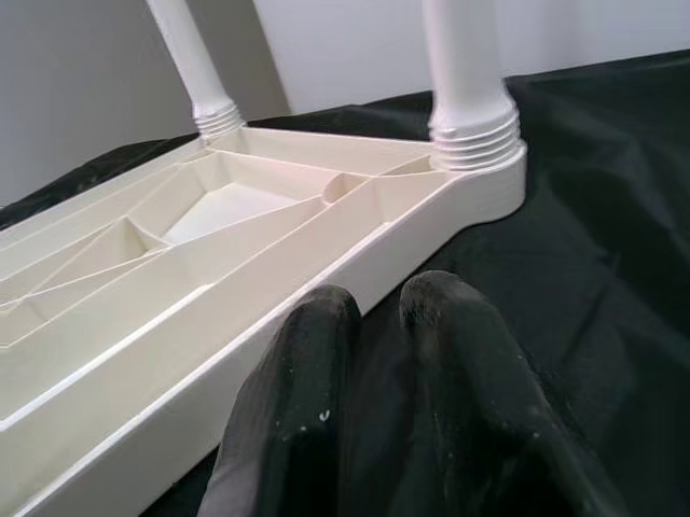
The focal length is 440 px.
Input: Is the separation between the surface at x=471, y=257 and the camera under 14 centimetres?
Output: nope
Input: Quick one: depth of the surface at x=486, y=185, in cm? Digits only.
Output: 21.6
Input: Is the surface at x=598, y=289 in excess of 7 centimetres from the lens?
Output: yep
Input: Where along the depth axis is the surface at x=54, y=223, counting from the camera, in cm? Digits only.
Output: 33.1
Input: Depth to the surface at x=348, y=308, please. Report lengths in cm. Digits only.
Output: 8.3
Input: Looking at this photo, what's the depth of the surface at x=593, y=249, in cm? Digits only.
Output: 19.2
